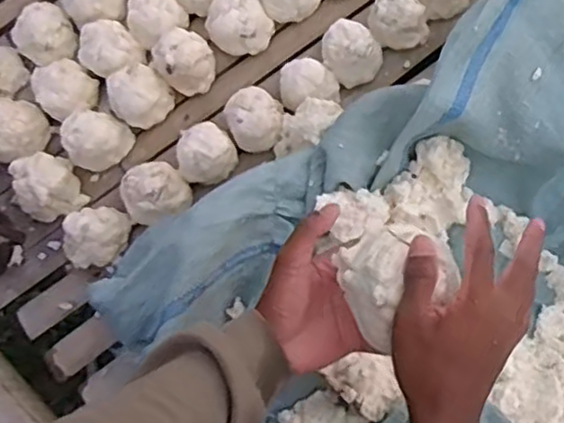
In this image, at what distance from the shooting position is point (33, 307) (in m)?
0.773

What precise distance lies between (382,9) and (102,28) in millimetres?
325

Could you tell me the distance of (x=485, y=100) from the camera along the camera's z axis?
681mm

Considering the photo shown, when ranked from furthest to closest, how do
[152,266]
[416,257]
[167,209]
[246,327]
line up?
[167,209], [152,266], [246,327], [416,257]

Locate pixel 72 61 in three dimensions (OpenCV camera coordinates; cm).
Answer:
(-24.2, -17.6, 79.2)

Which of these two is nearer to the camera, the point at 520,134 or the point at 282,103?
the point at 520,134

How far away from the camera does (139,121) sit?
0.771m

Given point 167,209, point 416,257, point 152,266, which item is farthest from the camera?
point 167,209

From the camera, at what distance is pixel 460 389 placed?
429mm

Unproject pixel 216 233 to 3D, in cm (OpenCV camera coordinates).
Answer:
(-6.0, 2.0, 63.7)

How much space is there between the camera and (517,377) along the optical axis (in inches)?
26.96

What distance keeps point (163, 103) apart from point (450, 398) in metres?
0.495

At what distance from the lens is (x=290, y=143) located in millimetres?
756

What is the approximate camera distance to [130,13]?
31.35 inches

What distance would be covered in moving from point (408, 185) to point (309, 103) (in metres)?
0.143

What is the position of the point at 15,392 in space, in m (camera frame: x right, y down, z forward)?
(-0.284, 0.195, 0.753)

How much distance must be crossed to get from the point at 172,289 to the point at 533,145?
0.408 meters

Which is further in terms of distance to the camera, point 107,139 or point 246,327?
point 107,139

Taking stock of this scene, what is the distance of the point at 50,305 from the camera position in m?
0.766

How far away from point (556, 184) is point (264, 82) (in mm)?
369

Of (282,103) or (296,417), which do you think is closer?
(296,417)

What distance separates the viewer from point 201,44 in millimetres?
766

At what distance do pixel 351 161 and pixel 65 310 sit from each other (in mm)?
357
